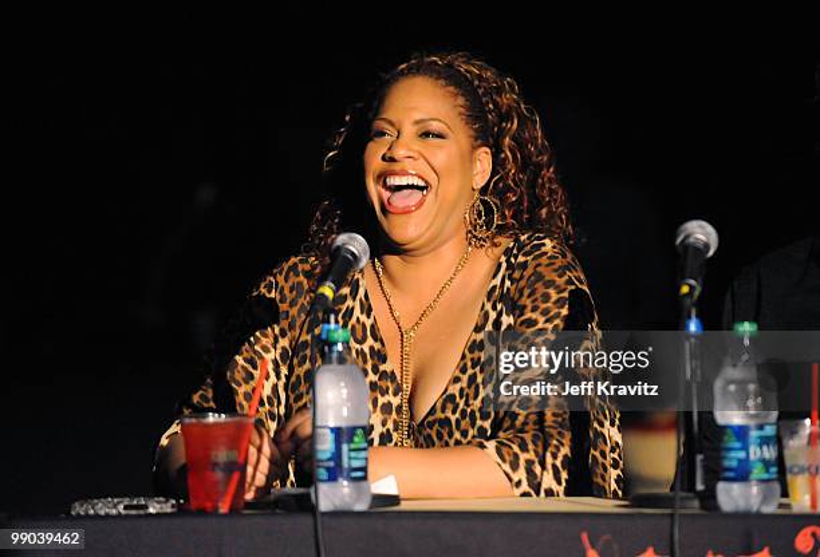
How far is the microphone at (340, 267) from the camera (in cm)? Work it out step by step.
Edge pixels: (352, 232), (324, 313)
Actual size parallel to the image plane: about 13.3 cm
Size in pixels = sqrt((352 - 324)^2 + (313 - 232)^2) = 86 px
Focal length: about 2780 px
Distance = focal length * actual size / size in pixels = 2780 * 13.3 / 86 = 429.9 cm
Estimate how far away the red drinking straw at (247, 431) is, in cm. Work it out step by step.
Edge pixels: (267, 362), (224, 512)
Actual size parallel to the image plane: about 24.2 cm
Size in pixels = sqrt((267 - 224)^2 + (512 - 362)^2) = 156 px
Distance = focal length * actual size / size in pixels = 2780 * 24.2 / 156 = 431.3 cm
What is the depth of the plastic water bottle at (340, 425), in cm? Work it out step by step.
Edge pixels: (331, 316), (334, 511)
Actual size parallel to the image plane: about 29.1 cm
Size in pixels = sqrt((334 - 331)^2 + (511 - 316)^2) = 195 px
Distance = focal length * actual size / size in pixels = 2780 * 29.1 / 195 = 414.9 cm
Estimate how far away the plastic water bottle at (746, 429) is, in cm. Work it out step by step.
Edge pixels: (743, 322), (749, 512)
Actual size parallel to the image plane: about 27.7 cm
Size in pixels = sqrt((749 - 743)^2 + (512 - 322)^2) = 190 px
Distance = focal length * actual size / size in pixels = 2780 * 27.7 / 190 = 405.3 cm
